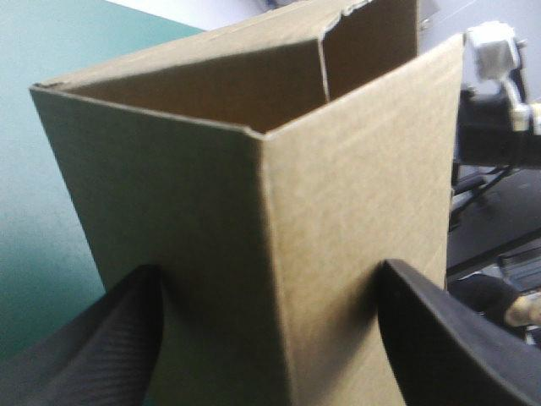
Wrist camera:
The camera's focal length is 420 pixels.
**Question:** fingertips to the box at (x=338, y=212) under 2 centimeters?
**Answer:** no

